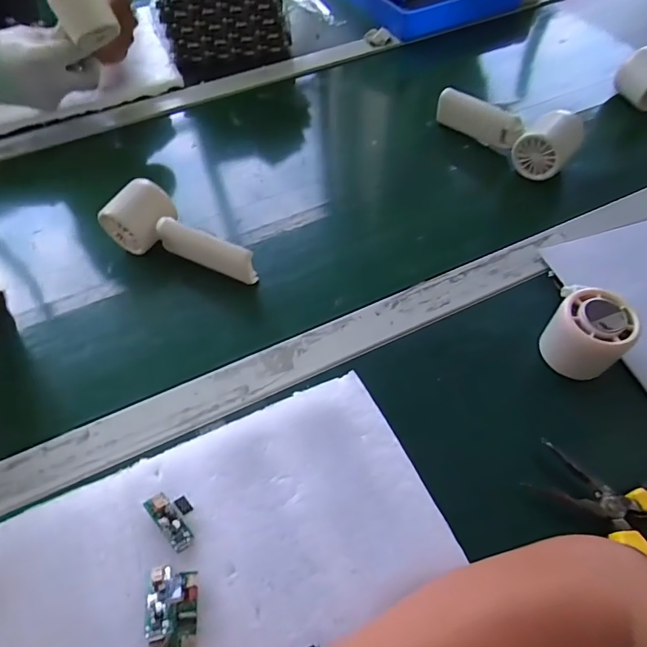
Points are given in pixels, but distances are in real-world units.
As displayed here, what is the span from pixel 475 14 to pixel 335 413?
69.4 cm

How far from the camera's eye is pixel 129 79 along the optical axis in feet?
2.07

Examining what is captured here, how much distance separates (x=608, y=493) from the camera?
303 mm

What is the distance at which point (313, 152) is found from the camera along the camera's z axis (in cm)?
81.8

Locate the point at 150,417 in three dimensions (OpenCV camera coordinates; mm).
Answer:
(-139, 75, 361)

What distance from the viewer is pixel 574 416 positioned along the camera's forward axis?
38.7cm

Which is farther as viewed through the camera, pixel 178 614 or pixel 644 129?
pixel 644 129

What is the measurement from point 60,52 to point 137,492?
0.50 m

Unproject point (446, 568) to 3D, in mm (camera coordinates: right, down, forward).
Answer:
(75, 149, 273)

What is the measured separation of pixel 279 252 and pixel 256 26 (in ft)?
1.29

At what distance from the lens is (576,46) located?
2.533 feet

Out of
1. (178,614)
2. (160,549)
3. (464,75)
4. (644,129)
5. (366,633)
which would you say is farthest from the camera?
(464,75)

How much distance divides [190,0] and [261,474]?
2.074ft

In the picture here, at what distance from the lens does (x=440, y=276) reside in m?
0.44

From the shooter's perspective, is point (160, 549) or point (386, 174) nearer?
point (160, 549)

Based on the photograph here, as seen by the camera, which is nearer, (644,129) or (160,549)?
(160,549)

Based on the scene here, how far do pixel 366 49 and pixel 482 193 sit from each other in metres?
0.33

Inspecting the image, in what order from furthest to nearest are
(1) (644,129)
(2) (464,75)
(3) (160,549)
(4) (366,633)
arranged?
1. (2) (464,75)
2. (1) (644,129)
3. (3) (160,549)
4. (4) (366,633)

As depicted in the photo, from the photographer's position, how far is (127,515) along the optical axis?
11.58 inches

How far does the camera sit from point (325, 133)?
2.607 feet

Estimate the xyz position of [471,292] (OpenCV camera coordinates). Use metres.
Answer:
(0.138, -0.029, 0.421)

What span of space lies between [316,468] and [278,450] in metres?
0.03

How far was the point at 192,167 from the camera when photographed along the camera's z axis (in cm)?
89.1
